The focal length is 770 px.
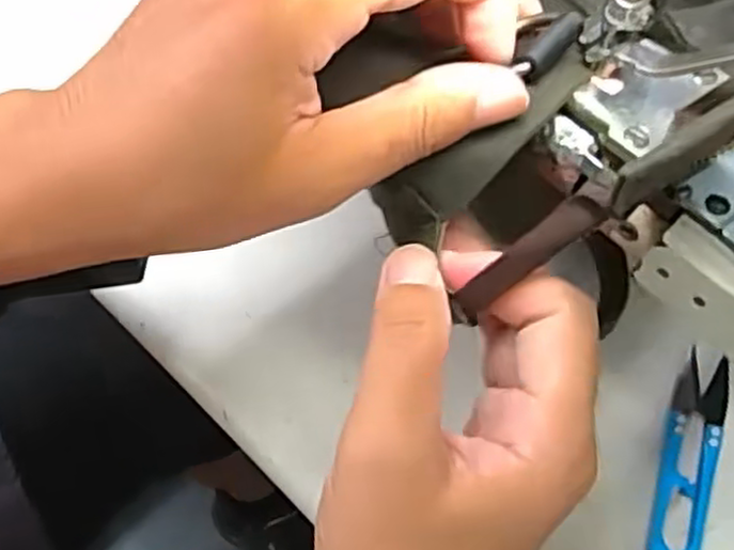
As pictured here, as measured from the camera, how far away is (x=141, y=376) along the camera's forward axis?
0.49 metres

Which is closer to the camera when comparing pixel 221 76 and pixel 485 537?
pixel 221 76

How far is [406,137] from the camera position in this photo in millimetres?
216

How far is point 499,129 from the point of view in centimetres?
23.3

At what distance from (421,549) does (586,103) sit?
0.14 meters

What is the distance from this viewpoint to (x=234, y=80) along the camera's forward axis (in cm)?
18.9

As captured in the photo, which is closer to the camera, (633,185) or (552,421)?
(633,185)

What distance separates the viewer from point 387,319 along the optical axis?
0.22 metres

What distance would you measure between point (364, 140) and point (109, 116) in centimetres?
6.8

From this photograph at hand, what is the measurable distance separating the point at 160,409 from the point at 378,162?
0.33 m

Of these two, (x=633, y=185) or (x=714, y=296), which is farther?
(x=714, y=296)

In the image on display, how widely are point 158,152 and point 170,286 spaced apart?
0.488ft

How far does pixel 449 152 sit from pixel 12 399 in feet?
1.20

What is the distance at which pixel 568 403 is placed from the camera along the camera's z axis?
0.718 ft

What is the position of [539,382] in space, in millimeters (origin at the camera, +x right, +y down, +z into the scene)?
(48, 31, 223)

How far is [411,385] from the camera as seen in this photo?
209mm

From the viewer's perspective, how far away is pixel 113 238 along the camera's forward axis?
21.1 centimetres

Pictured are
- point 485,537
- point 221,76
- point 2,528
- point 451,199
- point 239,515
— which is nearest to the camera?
point 221,76

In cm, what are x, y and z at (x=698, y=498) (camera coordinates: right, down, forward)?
(13.2, 9.0, 31.9)

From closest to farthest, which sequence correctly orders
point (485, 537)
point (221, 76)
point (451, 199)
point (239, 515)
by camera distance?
1. point (221, 76)
2. point (485, 537)
3. point (451, 199)
4. point (239, 515)

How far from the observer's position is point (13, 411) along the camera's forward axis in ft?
1.55

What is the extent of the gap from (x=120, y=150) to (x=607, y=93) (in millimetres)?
139

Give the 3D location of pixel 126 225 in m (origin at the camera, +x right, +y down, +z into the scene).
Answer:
(-0.066, -0.014, 0.207)
